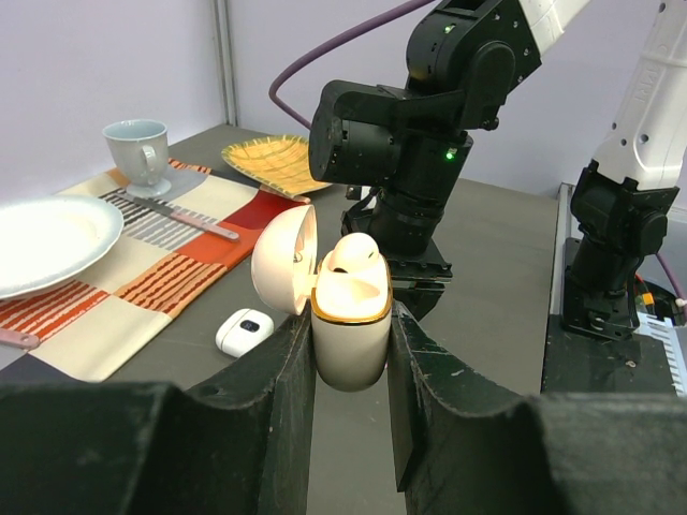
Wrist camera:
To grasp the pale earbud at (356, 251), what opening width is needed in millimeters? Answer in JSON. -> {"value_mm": 15}
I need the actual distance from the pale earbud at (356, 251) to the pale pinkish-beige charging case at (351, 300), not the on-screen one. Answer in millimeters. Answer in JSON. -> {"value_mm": 24}
